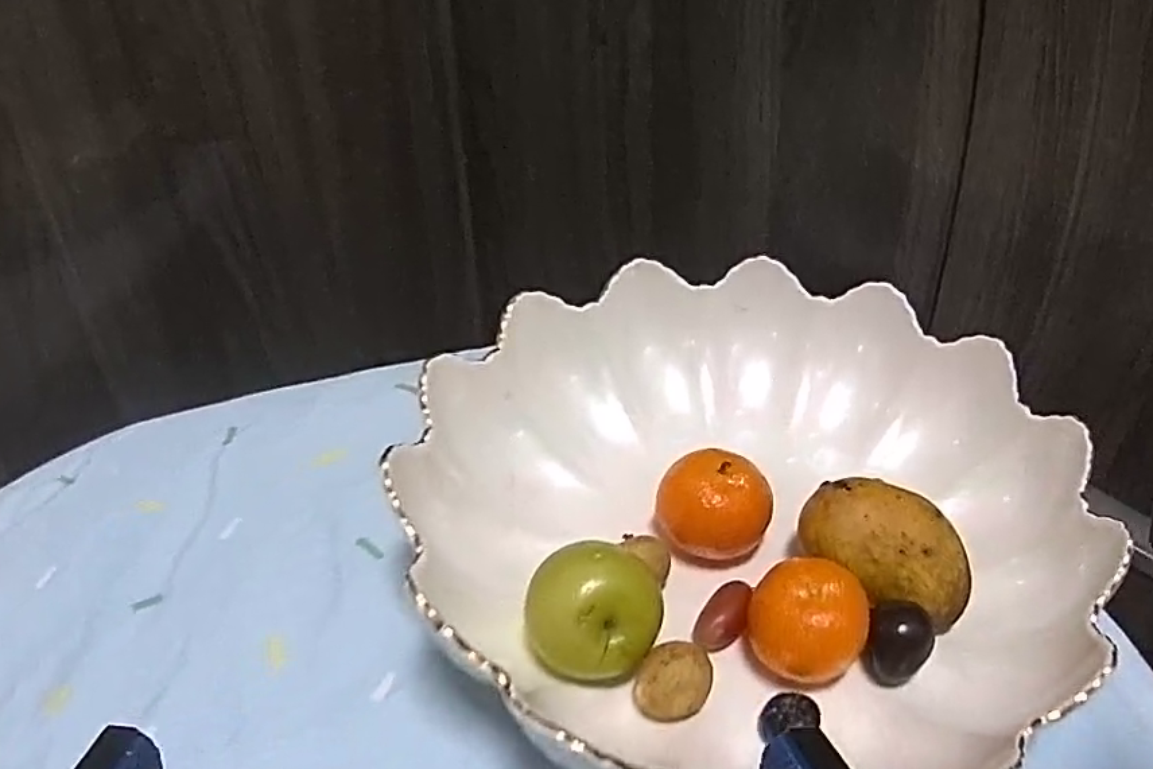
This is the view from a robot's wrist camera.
If the wrist camera were aimed at the green apple, which way should it pan to aim at the small dark bumpy fruit located at (900, 637), right or left? Answer: right
In a mirrored copy of this image, which would be further right, the green apple or the small dark bumpy fruit located at (900, 637)? Answer: the green apple
